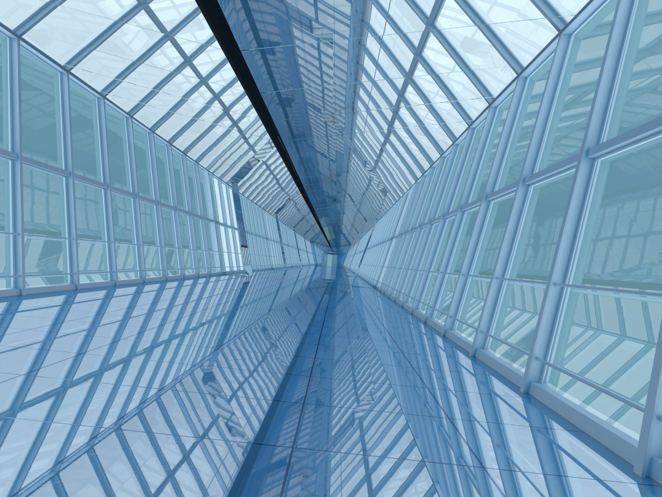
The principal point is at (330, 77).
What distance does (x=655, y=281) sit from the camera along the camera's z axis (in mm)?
31155

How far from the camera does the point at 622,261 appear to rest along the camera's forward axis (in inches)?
1173

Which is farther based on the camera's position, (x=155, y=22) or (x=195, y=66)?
(x=195, y=66)

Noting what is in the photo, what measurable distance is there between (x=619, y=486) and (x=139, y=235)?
46.4 ft

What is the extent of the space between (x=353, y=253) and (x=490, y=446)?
60530 millimetres

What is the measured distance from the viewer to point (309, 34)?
7180 millimetres

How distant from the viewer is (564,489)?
8.78ft

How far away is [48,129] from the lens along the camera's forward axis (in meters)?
36.1

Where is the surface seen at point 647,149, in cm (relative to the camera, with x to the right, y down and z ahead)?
(2048, 466, 3543)

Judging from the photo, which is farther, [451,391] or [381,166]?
[381,166]

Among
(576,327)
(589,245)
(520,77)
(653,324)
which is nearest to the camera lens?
(520,77)

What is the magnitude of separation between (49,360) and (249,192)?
27.1 m

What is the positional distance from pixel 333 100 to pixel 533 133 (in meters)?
3.82

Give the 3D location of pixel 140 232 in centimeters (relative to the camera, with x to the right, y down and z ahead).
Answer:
(-522, 424, 1500)

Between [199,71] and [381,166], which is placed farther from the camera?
[381,166]

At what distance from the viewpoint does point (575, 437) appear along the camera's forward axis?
361 cm

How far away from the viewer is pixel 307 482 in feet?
8.13

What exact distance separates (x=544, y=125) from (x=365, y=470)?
5885mm

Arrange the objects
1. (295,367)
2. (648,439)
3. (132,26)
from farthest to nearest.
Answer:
1. (132,26)
2. (295,367)
3. (648,439)

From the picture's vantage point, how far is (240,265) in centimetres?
2469

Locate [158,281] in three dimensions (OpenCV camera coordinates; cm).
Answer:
(-493, 579, 1559)

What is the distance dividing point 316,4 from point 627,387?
31.6 m

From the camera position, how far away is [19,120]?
986 centimetres
